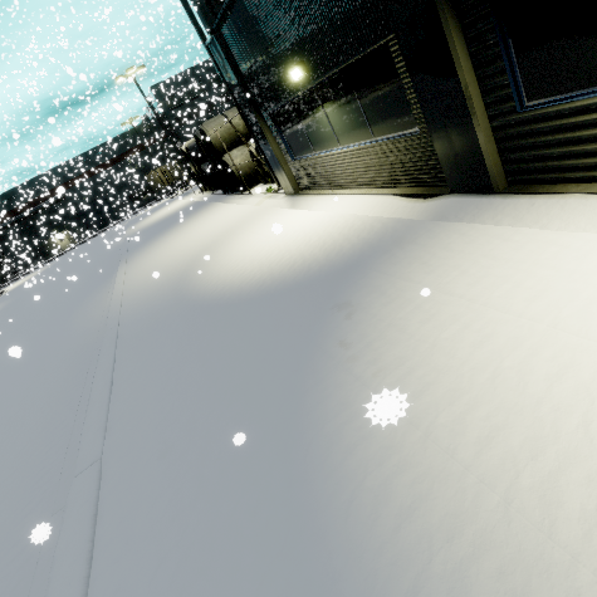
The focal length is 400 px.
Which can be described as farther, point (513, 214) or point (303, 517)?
point (513, 214)

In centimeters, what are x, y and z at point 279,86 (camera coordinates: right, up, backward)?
(-47, 536, -986)

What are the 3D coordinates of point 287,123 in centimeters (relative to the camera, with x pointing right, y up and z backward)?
(-31, 495, -1110)

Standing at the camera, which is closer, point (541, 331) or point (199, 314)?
point (541, 331)

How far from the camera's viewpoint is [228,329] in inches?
229

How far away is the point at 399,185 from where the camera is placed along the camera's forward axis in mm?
7997

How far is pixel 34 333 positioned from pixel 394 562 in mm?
15915

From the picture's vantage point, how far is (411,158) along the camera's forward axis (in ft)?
23.5

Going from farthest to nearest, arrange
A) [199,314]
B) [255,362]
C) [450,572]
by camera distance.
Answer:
[199,314] > [255,362] > [450,572]

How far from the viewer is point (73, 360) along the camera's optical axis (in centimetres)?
936

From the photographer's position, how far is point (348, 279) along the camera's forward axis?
5.28 metres

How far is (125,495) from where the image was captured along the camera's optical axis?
12.3ft

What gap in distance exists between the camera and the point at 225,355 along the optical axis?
5.15m

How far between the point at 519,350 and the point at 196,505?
2.69 m

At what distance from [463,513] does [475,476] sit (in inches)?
8.8

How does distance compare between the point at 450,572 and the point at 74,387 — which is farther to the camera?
the point at 74,387

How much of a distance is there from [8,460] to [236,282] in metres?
4.42

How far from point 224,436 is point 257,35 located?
9.38 meters

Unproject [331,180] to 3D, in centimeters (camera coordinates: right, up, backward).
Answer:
(88, 317, -1053)

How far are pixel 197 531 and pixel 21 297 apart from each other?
33303 millimetres

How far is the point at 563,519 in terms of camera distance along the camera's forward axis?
1.93m

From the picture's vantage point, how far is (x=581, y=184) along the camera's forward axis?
15.4 feet

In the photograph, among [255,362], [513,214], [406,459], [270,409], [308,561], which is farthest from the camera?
[513,214]
